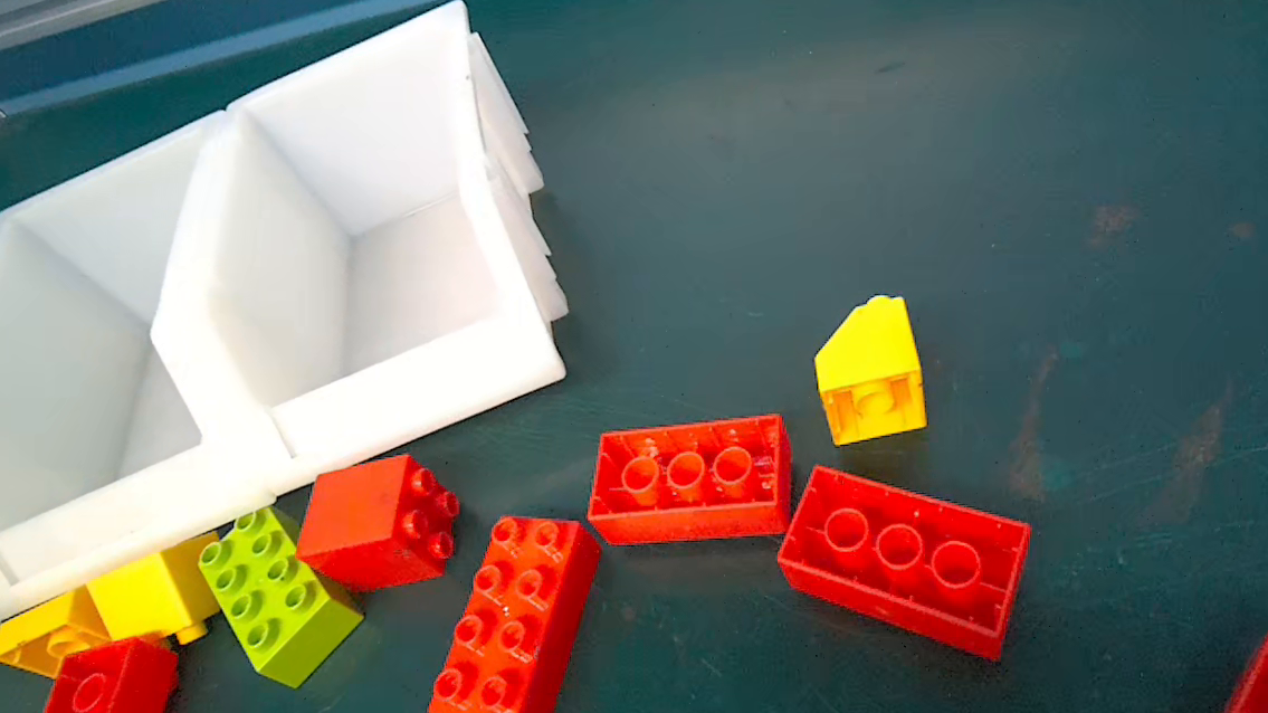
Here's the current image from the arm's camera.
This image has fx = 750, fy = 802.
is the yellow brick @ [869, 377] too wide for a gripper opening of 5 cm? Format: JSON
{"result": false}
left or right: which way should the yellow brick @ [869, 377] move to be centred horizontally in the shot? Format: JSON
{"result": "left"}
